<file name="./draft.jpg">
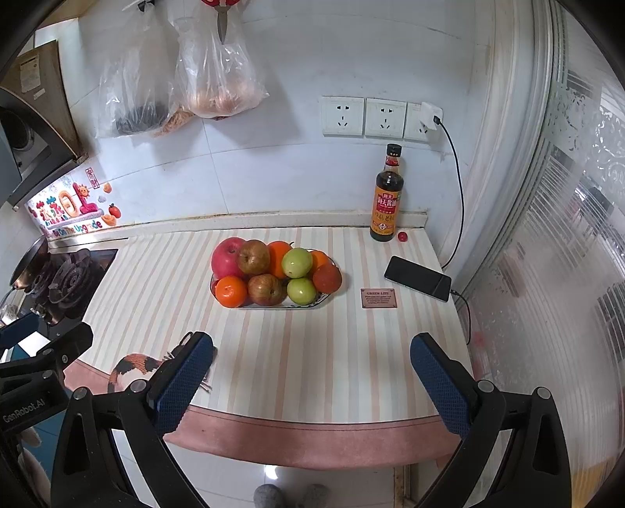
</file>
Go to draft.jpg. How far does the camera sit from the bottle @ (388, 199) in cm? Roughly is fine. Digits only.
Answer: 50
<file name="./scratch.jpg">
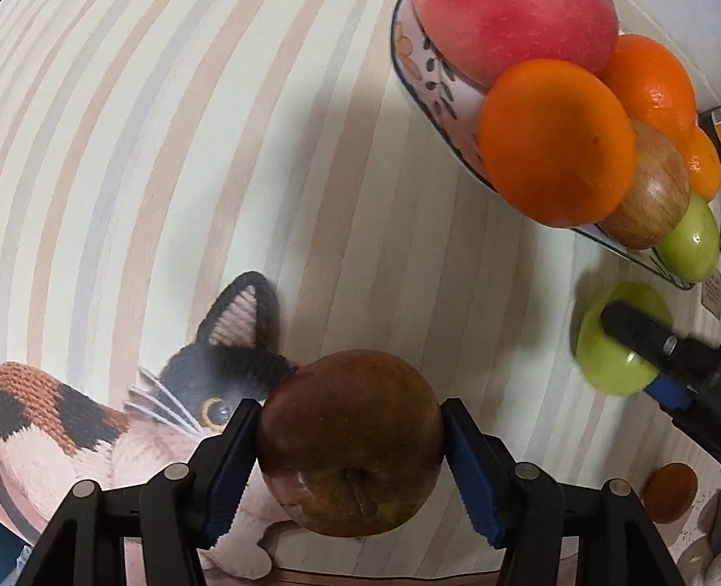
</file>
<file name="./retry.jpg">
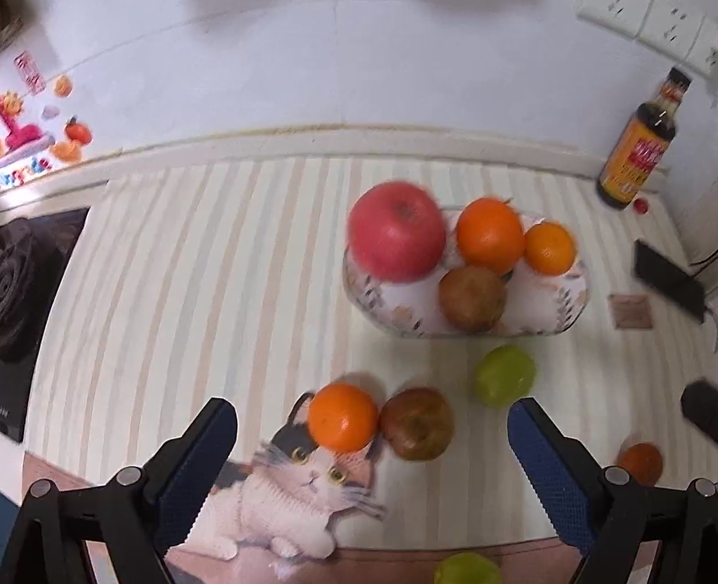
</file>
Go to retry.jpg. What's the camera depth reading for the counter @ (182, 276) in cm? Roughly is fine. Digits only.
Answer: 40
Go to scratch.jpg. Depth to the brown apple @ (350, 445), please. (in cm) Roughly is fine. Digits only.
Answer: 8
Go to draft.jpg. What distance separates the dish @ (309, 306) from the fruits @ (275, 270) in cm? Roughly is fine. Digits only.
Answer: 10
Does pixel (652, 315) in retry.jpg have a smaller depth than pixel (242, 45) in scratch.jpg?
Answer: No.
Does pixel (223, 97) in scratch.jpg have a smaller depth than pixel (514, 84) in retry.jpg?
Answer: Yes.
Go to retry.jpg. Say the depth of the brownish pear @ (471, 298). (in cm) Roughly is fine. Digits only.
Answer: 30
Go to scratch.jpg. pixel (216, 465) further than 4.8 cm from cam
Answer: Yes.
